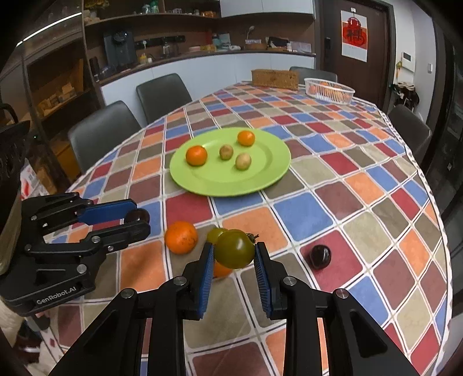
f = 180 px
gripper aperture needed for the green tomato at [235, 248]?
A: 2.7 cm
B: 1.6 cm
C: 4.4 cm
Answer: A
Which is further into the scene, the green tomato at [235, 248] or the green plate at [202, 180]?
A: the green tomato
B: the green plate
Answer: B
